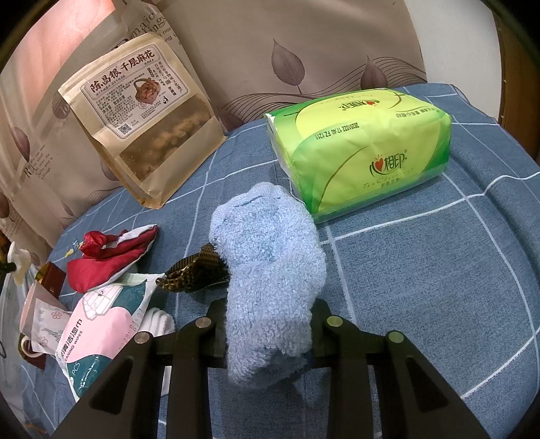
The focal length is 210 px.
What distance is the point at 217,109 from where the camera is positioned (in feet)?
1.053

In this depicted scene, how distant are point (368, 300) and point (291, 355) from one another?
0.204 ft

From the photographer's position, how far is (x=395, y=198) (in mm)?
141

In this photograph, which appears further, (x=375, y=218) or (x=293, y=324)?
(x=375, y=218)

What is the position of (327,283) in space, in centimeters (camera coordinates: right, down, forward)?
(3.6, 3.3, 12.1)

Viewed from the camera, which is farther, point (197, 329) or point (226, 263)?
point (226, 263)

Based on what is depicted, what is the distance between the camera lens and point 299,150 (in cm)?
11.3

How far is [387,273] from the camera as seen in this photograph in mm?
110

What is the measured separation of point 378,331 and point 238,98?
0.379 m

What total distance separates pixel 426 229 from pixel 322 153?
91mm

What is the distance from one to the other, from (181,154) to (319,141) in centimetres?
22.6

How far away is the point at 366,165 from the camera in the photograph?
117 mm

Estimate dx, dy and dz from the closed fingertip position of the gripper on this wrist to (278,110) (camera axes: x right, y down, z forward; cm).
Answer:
(0.7, -13.1, 1.8)

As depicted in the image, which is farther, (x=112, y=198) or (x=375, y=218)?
(x=112, y=198)

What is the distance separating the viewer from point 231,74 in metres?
0.277

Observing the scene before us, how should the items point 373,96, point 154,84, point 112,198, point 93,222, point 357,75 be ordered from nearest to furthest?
1. point 373,96
2. point 154,84
3. point 357,75
4. point 93,222
5. point 112,198

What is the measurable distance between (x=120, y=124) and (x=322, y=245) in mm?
272

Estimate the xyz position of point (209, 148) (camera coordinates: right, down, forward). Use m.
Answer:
(-0.095, -0.130, 0.304)

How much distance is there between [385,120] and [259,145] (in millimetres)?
188

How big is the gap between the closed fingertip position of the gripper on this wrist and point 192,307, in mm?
64

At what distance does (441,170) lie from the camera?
123 millimetres

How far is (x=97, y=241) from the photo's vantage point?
130 millimetres

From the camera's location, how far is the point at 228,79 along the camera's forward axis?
0.284 metres

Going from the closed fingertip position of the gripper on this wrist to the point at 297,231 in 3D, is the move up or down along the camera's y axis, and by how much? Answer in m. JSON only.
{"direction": "up", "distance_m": 0.035}

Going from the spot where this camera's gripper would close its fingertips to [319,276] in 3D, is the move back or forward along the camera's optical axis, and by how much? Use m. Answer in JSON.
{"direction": "back", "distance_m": 0.038}

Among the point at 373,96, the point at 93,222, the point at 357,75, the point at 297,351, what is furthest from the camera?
the point at 93,222

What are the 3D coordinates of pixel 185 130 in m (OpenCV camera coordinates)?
(-0.122, -0.145, 0.263)
